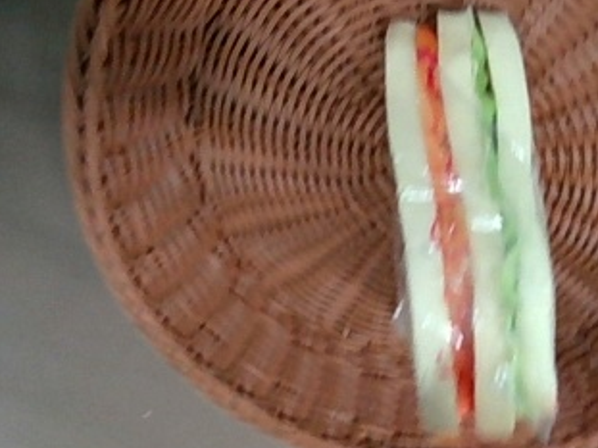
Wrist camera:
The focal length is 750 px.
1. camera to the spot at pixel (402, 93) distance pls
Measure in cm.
Approximately 26.7 centimetres.
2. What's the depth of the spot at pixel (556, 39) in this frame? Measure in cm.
28.0 centimetres.
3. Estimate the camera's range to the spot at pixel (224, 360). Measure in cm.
Around 35.0 centimetres.
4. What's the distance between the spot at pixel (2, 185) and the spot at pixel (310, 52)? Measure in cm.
Approximately 17.7 centimetres.
